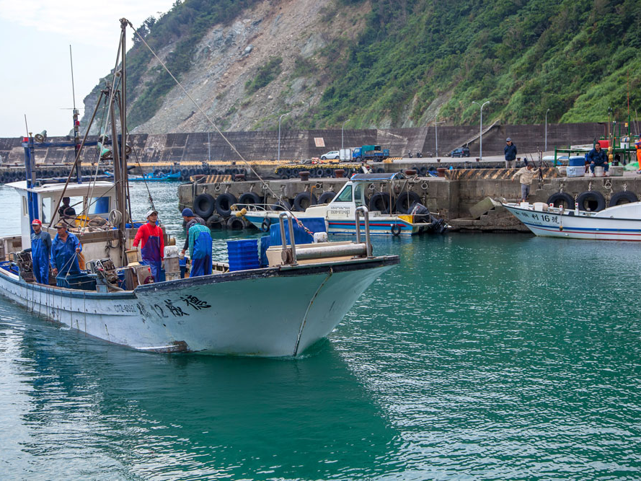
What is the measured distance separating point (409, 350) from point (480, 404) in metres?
2.59

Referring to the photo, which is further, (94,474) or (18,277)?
(18,277)

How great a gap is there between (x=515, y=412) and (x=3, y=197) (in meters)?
52.9

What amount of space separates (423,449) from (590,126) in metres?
47.2

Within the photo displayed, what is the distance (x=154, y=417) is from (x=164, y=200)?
4240 cm

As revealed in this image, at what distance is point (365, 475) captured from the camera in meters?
7.87

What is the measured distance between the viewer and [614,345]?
40.9 feet

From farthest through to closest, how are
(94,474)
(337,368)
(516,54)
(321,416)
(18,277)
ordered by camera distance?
1. (516,54)
2. (18,277)
3. (337,368)
4. (321,416)
5. (94,474)

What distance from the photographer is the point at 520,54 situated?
6747 centimetres

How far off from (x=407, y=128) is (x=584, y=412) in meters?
56.8

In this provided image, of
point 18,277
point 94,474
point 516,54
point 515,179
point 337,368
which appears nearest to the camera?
point 94,474

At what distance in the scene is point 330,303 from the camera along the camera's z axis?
1089 cm

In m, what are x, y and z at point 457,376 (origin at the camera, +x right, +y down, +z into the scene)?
(2.14, 2.13, 10.81)

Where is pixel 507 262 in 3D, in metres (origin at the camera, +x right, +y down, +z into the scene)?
(5.85, 0.67, 21.63)

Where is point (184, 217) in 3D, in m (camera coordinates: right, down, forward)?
(-2.21, -0.37, 11.17)

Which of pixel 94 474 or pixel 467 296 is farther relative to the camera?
pixel 467 296

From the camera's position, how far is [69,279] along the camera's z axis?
1283 cm

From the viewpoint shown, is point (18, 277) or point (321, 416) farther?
point (18, 277)

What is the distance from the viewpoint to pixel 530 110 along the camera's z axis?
57.7m

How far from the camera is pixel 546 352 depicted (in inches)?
476

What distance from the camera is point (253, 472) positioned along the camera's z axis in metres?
7.94

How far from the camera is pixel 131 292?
1108 cm

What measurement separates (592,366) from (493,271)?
8.67m
